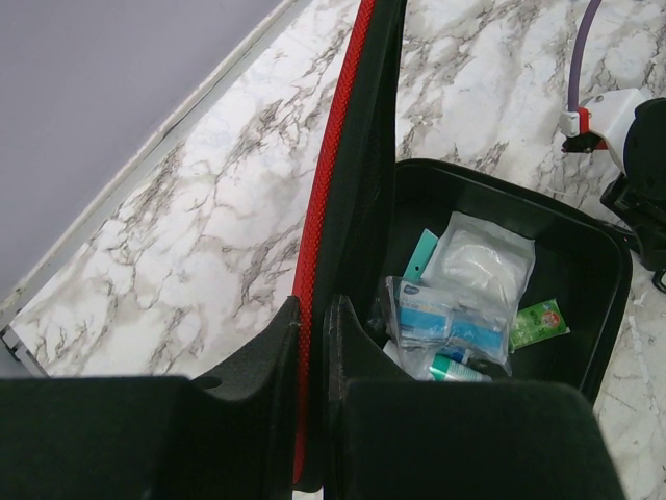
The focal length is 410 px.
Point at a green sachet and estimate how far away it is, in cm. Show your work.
Position in the image: (539, 322)
Edge pixels: (529, 307), (540, 340)
Span in pixels = sqrt((540 - 529)^2 + (340 - 307)^2) = 35 px
Physical span: about 3.1 cm
Distance from the camera = focal length * physical span / span in pixels = 410 * 3.1 / 35 = 36.3 cm
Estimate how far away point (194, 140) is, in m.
0.524
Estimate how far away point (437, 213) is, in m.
0.424
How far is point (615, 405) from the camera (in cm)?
37.9
